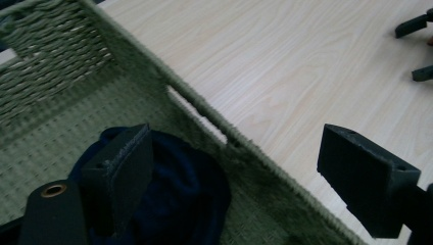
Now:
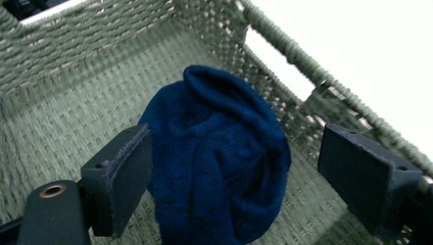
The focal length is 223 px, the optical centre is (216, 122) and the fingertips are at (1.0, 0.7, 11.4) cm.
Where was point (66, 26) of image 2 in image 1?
out of view
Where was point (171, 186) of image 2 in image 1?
out of view
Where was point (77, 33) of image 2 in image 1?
[3, 92]
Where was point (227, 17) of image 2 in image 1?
[147, 71]
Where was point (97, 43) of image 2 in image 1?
[29, 98]
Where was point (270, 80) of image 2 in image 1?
[195, 125]
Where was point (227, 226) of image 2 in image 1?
out of view
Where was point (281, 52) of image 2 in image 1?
[193, 106]
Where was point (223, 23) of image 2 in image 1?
[148, 74]
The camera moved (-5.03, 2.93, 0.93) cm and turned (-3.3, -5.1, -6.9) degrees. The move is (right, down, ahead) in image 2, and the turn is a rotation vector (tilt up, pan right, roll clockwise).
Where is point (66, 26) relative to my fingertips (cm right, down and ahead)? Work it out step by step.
Match in image 1: out of view, so can't triangulate
Depth ≈ 25.0 cm
Right of the camera ≈ -17.0 cm
Down from the camera ≈ -11.0 cm
From the fingertips = (right, down, depth) - fingertips = (-17.0, -11.0, 25.0) - (1.0, 0.7, 11.4) = (-18.0, -11.7, 13.6) cm
Would the fingertips close on that exact spot? no
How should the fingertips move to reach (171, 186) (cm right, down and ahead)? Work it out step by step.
Match in image 1: out of view, so can't triangulate
Depth ≈ 12.9 cm
Right of the camera = (x - centre x) × depth / focal length = (171 - 216) × 12.9 / 223 = -2.6 cm
Down from the camera = (y - centre y) × depth / focal length = (186 - 122) × 12.9 / 223 = 3.7 cm
From the fingertips = (right, down, depth) - fingertips = (-2.6, 3.7, 12.9) - (1.0, 0.7, 11.4) = (-3.6, 3.0, 1.5) cm
Would the fingertips close on that exact spot? no
